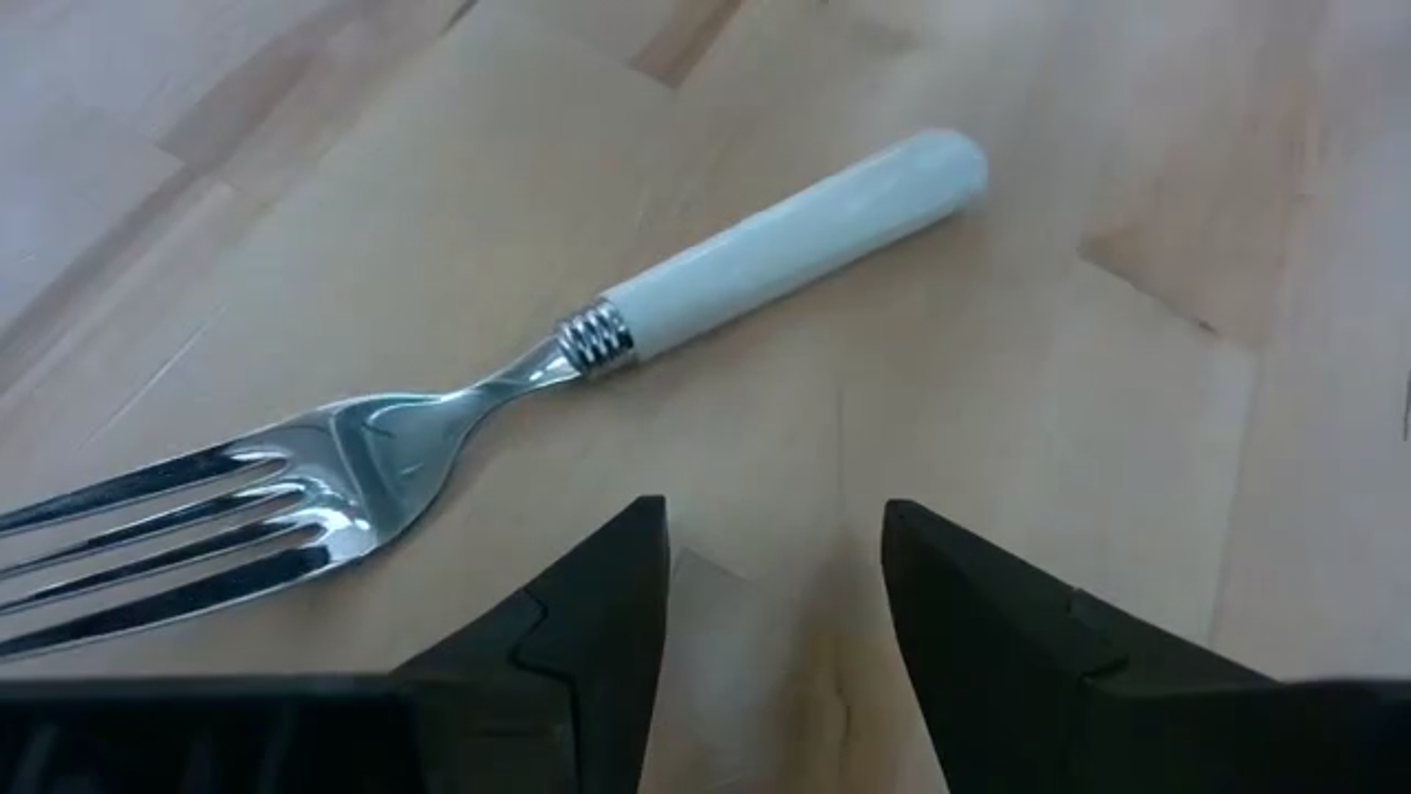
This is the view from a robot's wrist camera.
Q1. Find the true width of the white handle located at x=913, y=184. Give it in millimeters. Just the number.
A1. 15

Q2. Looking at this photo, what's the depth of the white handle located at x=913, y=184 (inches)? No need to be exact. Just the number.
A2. 5

